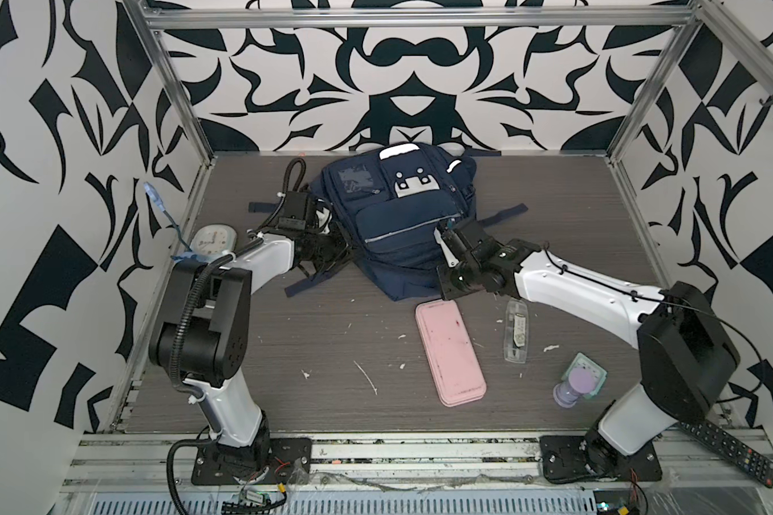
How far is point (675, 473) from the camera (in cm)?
74.2
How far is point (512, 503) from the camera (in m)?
0.721
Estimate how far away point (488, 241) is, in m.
0.699
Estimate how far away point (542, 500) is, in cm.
72.4
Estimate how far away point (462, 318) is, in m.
0.906
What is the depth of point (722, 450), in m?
0.758
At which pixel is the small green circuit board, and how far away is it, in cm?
(617, 511), 71.7 cm
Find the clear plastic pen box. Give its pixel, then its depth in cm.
(516, 311), 92.8 cm
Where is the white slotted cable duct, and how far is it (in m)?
(523, 502), 0.723 m
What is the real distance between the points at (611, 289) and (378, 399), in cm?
50.4
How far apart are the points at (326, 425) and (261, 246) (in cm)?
39.4
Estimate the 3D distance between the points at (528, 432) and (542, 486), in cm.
8.5
